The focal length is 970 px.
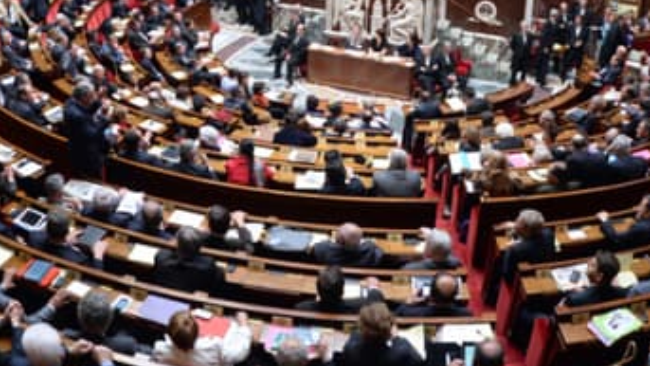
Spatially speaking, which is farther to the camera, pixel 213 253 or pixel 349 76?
pixel 349 76

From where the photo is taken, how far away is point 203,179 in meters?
10.1

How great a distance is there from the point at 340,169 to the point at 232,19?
16.3 meters

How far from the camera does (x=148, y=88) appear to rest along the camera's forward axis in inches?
585

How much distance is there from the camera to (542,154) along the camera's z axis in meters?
10.8

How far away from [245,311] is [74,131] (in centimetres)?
424

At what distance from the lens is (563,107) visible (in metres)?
16.6

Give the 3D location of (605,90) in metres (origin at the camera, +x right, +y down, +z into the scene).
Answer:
(5.00, -1.66, 17.07)

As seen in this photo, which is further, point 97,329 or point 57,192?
point 57,192

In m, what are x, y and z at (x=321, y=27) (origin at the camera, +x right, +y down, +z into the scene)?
(-0.09, -3.87, 23.84)

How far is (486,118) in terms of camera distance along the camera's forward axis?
14.0m

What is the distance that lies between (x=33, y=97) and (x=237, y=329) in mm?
6791

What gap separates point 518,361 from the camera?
26.1 ft

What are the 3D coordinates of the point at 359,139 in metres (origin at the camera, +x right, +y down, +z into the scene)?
(0.45, -0.57, 12.57)

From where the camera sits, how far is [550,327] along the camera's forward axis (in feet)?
23.7

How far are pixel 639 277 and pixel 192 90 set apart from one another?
9067 millimetres

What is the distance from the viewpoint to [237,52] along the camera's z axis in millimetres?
22735

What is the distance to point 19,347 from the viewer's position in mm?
5942

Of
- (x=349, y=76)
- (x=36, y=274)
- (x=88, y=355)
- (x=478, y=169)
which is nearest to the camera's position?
(x=88, y=355)

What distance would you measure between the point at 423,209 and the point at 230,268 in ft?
8.31

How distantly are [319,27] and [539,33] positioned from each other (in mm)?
5698

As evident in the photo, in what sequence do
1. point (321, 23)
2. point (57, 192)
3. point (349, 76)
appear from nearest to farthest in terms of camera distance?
1. point (57, 192)
2. point (349, 76)
3. point (321, 23)
